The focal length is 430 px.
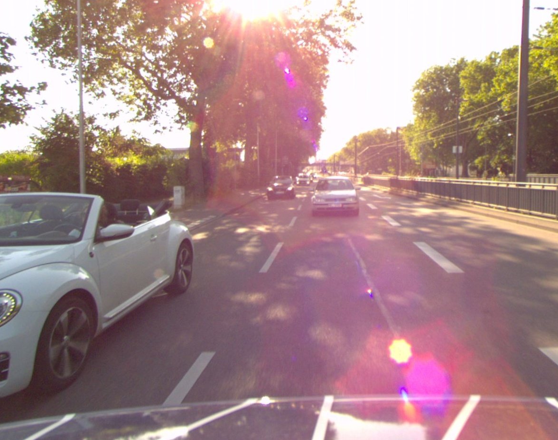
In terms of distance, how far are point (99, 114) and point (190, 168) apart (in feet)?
17.1

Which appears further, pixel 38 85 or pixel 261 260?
pixel 38 85

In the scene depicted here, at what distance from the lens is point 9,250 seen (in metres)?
4.35

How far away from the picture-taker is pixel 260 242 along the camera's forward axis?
35.5 ft

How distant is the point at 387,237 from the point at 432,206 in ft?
31.7

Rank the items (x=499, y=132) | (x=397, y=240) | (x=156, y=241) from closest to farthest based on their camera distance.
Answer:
(x=156, y=241) < (x=397, y=240) < (x=499, y=132)

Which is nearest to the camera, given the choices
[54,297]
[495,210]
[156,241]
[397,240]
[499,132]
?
[54,297]

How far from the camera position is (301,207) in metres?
21.1

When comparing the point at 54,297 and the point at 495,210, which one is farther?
the point at 495,210

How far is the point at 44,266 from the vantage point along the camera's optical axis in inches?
150

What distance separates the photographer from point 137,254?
489 centimetres

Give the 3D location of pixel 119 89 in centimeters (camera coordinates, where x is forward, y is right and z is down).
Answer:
(2511, -882, -746)

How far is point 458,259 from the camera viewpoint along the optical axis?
7.82 m

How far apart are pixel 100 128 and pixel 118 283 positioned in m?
20.8

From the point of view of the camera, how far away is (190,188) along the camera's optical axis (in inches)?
945

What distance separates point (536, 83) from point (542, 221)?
39066 millimetres

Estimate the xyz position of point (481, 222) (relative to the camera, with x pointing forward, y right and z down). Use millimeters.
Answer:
(13026, 6446, 92)

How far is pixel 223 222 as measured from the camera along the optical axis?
608 inches

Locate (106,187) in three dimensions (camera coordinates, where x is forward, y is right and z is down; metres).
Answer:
(24.71, -9.13, -1.83)

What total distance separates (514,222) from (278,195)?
653 inches

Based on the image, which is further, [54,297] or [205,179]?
[205,179]

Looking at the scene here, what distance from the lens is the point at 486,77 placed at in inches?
2108

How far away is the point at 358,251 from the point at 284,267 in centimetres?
199
